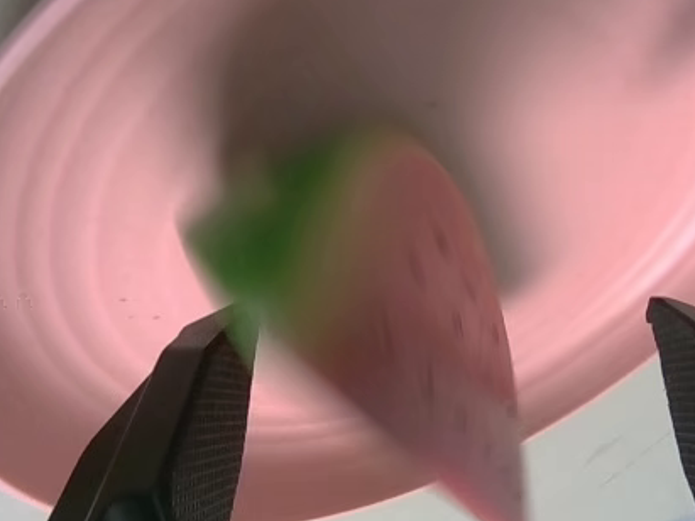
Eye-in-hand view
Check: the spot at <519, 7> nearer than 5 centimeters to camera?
No
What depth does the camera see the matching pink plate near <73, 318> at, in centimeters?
14.3
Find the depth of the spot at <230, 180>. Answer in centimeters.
13.0
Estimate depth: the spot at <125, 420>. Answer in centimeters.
9.3
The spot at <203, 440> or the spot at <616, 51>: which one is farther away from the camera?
spot at <616, 51>
